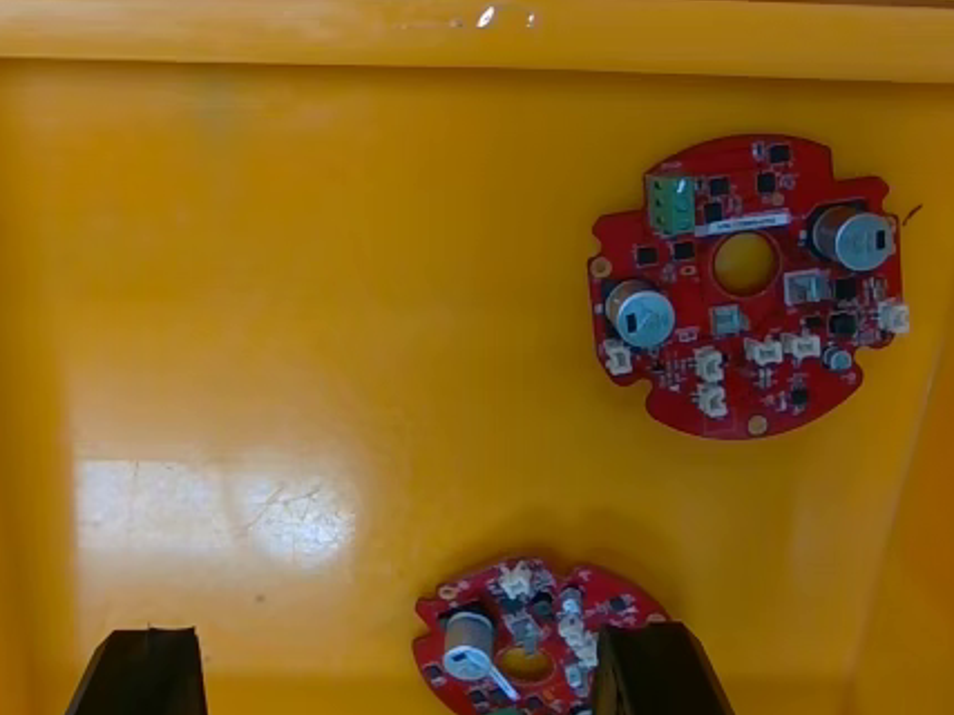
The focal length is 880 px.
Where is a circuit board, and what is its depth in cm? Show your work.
Location: (834, 273)
Edges: (593, 303), (902, 271)
Apparent size = sqrt((902 - 593)**2 + (303 - 271)**2) = 311 px
Real size ~ 9.0 cm
Depth = focal length * real size / apparent size = 880 * 9.0 / 311 = 25.5 cm
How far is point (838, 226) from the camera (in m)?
0.239
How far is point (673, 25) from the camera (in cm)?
17.5
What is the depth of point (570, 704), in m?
0.310
